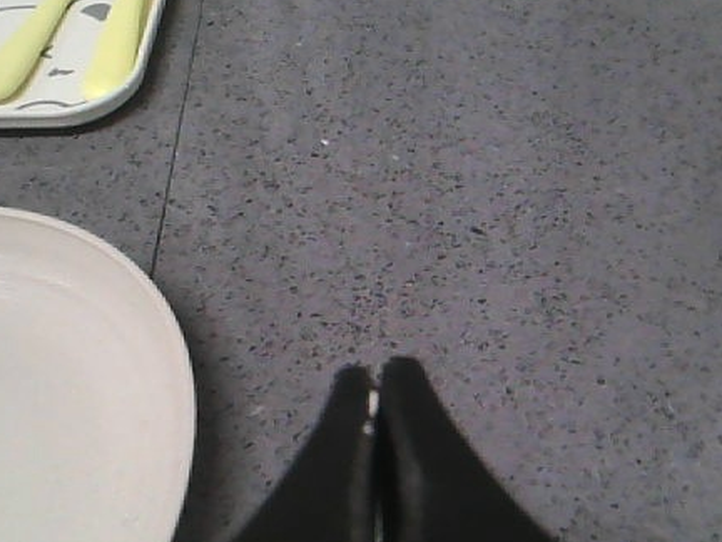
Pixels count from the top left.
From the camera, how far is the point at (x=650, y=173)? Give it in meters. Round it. Roughly 0.34 meters
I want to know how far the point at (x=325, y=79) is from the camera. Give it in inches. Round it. Roughly 15 inches
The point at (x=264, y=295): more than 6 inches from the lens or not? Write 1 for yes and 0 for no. 1
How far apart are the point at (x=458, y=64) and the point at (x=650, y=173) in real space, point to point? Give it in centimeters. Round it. Roughly 11 centimeters
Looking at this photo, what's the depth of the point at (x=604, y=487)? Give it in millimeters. Roughly 254 millimeters
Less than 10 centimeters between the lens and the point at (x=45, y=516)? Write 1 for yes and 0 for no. 0
